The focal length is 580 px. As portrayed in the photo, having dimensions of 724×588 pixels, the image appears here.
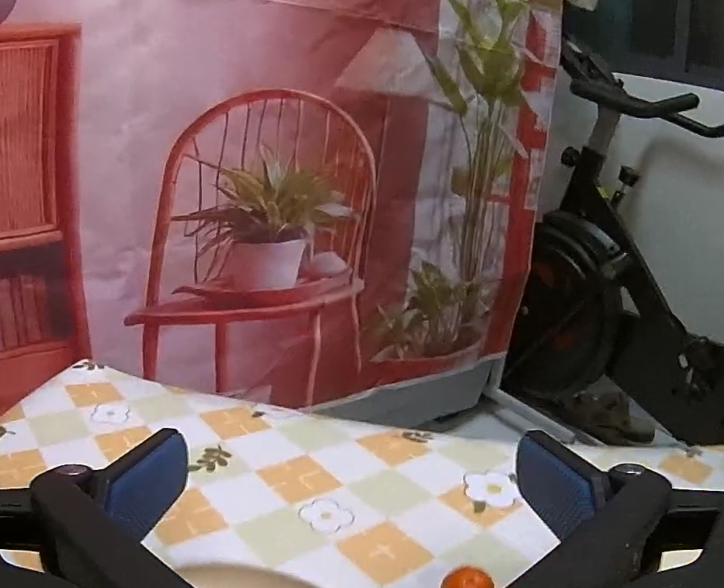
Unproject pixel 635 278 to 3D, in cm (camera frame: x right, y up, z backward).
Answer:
(66.0, 3.9, -129.9)

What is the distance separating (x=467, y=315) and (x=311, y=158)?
0.579 m

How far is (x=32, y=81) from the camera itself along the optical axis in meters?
0.641

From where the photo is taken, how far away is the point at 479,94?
45.15 inches

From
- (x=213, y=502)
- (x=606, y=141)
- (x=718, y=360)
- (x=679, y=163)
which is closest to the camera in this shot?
(x=213, y=502)

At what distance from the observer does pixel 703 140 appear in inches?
52.63

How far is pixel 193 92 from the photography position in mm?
795

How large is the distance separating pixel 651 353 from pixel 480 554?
1.045 m

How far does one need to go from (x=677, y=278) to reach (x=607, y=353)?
0.322 metres

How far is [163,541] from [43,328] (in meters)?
0.504

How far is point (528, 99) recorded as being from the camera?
124.4 cm

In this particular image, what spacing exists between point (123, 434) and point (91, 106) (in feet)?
1.511

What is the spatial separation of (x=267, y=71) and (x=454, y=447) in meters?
0.627

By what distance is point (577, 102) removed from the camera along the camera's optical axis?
137.5cm

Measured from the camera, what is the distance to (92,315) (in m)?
0.804

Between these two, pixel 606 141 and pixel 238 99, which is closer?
pixel 238 99

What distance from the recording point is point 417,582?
0.384 metres

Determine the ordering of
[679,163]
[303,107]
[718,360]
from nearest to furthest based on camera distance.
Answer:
[303,107] → [718,360] → [679,163]

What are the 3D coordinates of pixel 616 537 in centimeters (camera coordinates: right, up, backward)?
(3.8, -3.5, -7.4)

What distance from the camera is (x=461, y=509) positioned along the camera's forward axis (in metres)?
0.468

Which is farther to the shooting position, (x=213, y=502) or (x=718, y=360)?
(x=718, y=360)

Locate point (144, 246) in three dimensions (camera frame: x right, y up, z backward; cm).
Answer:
(-32.5, 7.2, -83.1)

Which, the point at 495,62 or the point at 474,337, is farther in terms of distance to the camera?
the point at 474,337
